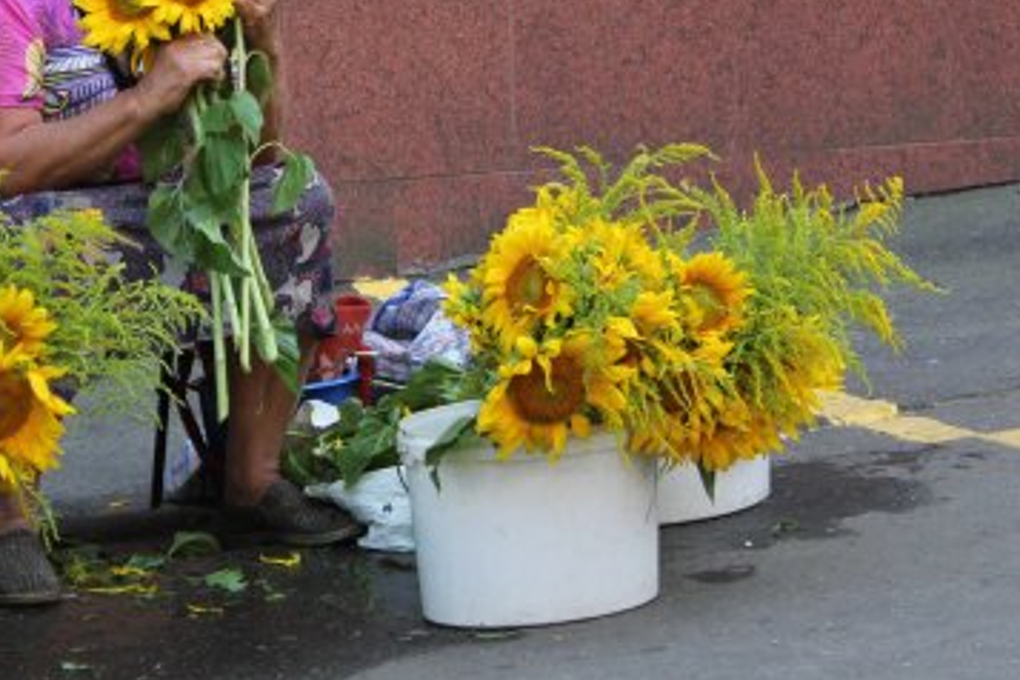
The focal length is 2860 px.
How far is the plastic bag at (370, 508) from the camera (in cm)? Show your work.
Edges: (305, 491), (407, 491)
Real span ≈ 18.9 cm
Span in the image = 407 - 305 = 102 px
Distance = focal length × real span / span in the image = 2860 × 18.9 / 102 = 529.9 cm
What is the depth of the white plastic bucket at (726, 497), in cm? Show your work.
Edges: (657, 496), (772, 486)
Real span ≈ 21.2 cm
Span in the image = √((772 - 657)² + (496 - 486)²) = 115 px
Distance = focal length × real span / span in the image = 2860 × 21.2 / 115 = 527.2 cm
